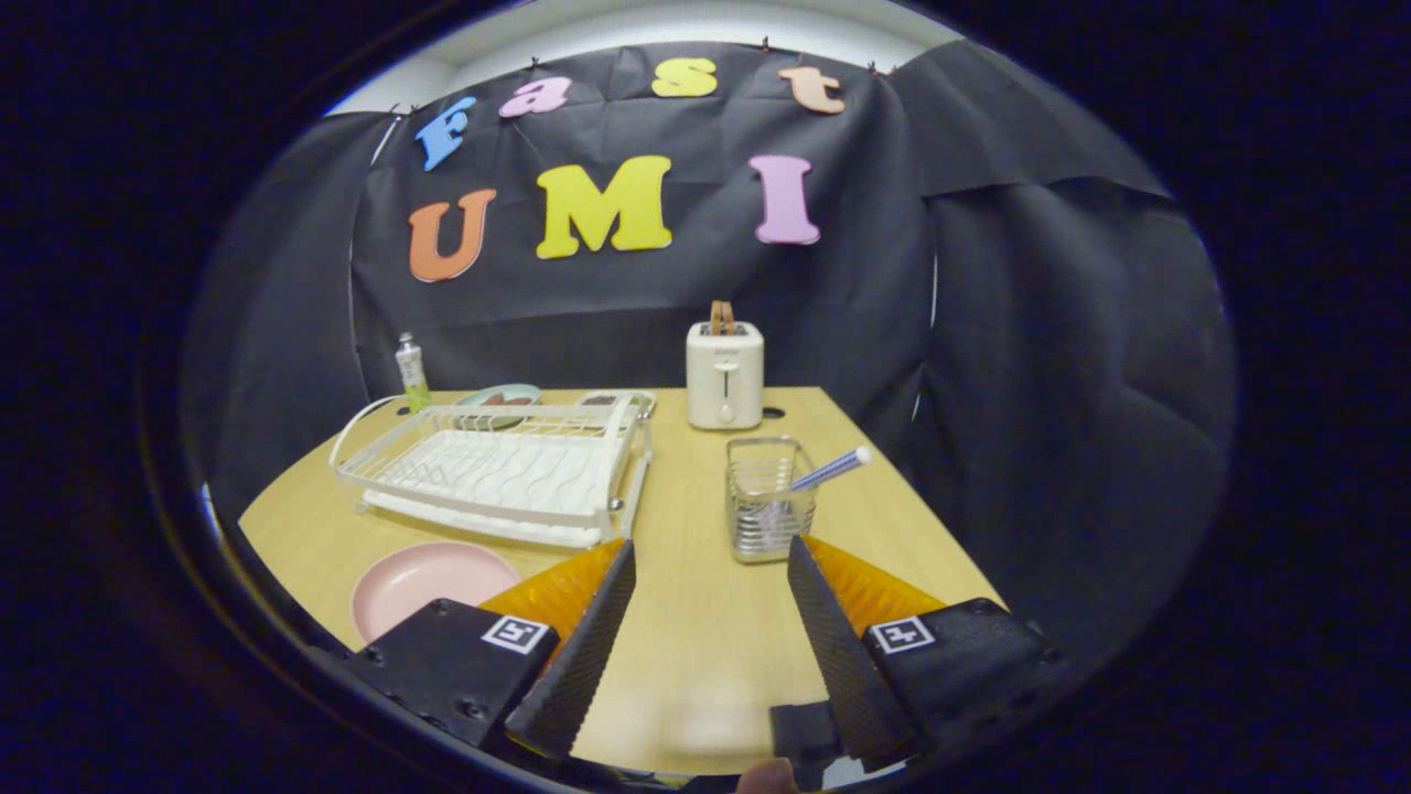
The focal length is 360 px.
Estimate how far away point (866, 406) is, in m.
0.942
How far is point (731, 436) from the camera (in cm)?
56.5
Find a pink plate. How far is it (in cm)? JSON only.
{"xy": [443, 569], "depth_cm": 23.0}
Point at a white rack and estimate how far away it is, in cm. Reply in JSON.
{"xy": [497, 470], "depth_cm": 42.3}
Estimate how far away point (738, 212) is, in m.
0.721
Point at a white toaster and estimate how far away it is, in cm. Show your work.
Location: (722, 354)
Endpoints: (687, 375), (763, 375)
Size in the image = 763 - 687 = 76 px
True size ~ 11.7 cm
Distance = focal length * true size / size in the image = 360 * 11.7 / 76 = 55.4 cm
